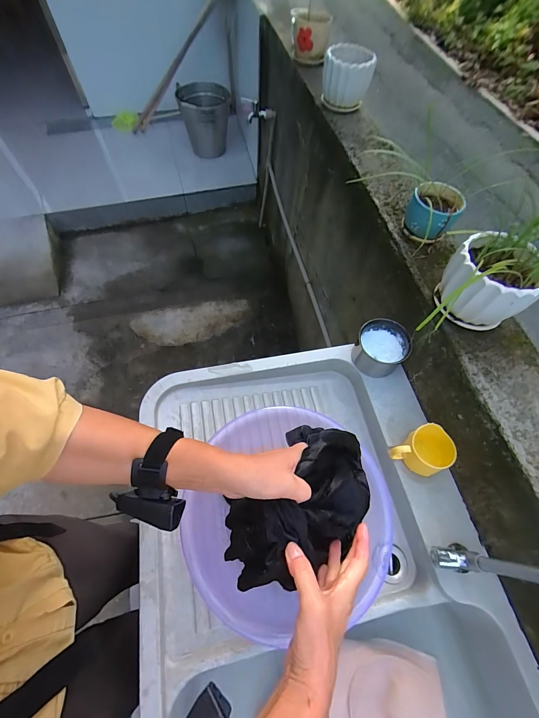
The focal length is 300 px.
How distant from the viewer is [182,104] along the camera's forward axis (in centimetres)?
169.5

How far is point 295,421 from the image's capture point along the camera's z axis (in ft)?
1.734

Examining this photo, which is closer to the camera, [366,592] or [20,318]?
[366,592]

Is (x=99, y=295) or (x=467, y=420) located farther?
(x=99, y=295)

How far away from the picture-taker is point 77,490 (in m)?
1.203

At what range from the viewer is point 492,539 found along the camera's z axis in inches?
20.08

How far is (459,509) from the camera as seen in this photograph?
55.3cm

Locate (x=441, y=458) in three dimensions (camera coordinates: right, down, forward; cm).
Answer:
(30.0, 17.5, 53.0)

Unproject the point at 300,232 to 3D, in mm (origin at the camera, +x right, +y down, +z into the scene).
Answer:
(130, -537, 1287)

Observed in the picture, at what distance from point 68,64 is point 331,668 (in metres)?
2.861

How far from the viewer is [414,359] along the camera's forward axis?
0.641m

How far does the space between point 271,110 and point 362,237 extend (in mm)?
914

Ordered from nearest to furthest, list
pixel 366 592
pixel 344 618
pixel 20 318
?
pixel 344 618 → pixel 366 592 → pixel 20 318

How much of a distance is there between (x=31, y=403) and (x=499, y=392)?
2.056ft

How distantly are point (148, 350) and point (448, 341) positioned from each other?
1.397 m

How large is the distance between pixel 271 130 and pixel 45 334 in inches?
58.82

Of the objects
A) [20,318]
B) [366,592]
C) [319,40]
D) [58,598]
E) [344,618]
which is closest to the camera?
[344,618]

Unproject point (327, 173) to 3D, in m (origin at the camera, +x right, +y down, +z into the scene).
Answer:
(0.176, -0.568, 0.929)

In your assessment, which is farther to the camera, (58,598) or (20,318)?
(20,318)

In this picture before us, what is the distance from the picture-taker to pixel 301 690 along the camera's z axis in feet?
0.848

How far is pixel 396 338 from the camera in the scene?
26.18 inches

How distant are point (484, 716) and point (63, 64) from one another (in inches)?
126.42

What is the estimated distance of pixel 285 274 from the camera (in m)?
1.596
